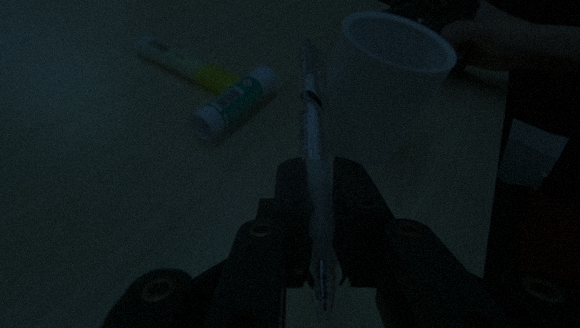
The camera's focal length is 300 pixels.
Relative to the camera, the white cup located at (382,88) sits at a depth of 202 millimetres.
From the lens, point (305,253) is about 83 millimetres away.
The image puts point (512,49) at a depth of 336 millimetres.
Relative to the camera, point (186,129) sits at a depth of 249 millimetres.
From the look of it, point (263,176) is 232 millimetres from the camera.
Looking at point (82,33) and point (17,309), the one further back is point (82,33).
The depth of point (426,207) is 242 millimetres.
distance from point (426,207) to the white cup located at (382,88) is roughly 107 millimetres
